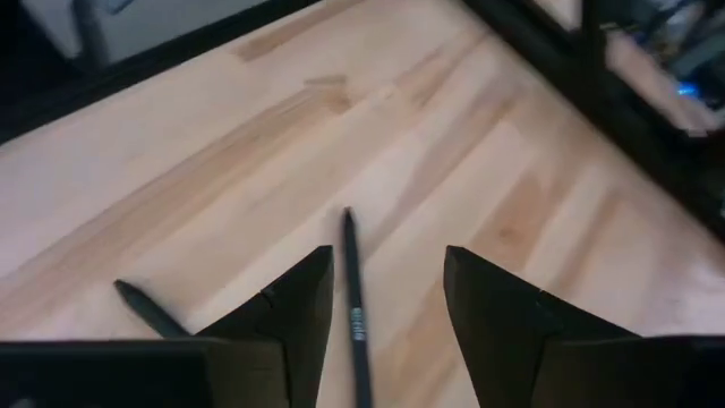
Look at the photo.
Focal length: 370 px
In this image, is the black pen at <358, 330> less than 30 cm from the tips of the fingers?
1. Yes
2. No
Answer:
1. Yes
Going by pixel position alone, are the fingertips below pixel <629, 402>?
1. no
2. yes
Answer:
1. no
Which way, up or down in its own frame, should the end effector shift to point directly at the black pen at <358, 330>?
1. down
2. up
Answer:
1. down
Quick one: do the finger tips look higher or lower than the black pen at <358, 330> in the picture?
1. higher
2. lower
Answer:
1. higher
